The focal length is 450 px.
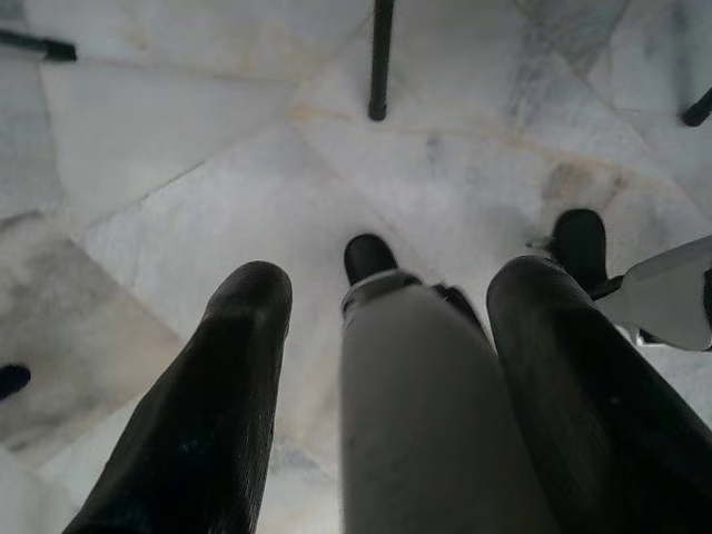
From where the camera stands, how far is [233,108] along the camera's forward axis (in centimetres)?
57.3

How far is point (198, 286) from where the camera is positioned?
0.601 meters

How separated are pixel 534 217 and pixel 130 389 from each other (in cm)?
60.2

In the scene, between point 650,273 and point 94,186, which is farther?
point 94,186

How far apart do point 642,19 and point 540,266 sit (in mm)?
654

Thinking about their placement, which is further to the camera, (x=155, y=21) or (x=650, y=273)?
(x=155, y=21)

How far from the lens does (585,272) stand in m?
0.571

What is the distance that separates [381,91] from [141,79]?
1.007ft

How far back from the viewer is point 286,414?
2.036 feet

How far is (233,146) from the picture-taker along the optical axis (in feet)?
1.898

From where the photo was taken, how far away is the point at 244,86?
56.9cm

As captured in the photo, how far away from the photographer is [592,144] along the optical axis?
58.7 centimetres

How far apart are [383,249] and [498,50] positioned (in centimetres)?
29.6

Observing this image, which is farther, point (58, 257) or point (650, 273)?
point (58, 257)

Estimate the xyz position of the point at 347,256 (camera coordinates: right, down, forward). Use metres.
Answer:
(-0.010, -0.019, 0.595)

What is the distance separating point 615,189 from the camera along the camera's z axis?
59.5 cm

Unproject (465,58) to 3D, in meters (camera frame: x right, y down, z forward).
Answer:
(0.142, -0.273, 0.571)

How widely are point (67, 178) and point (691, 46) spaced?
0.826m

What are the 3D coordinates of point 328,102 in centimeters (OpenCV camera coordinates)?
(-3.4, -21.6, 57.4)

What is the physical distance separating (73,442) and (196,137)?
0.462 m

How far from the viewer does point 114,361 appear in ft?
2.016
